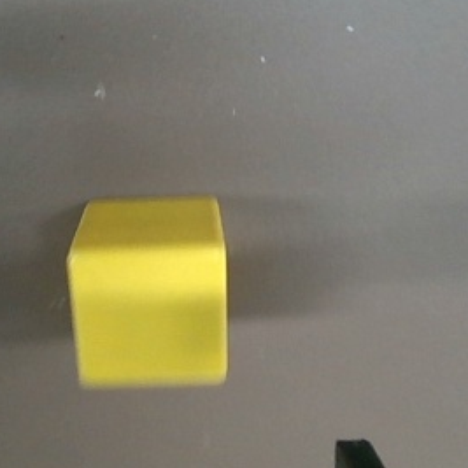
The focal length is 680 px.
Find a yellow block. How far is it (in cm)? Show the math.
Pixel: (148, 260)
Endpoints: (71, 294), (225, 290)
Size in the image = sqrt((225 - 71)**2 + (294 - 290)**2) = 154 px
Real size ~ 4.9 cm
Depth = focal length * real size / size in the image = 680 * 4.9 / 154 = 21.6 cm
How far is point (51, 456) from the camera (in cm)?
31.0
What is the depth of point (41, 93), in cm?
25.3
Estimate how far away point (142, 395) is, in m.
0.298
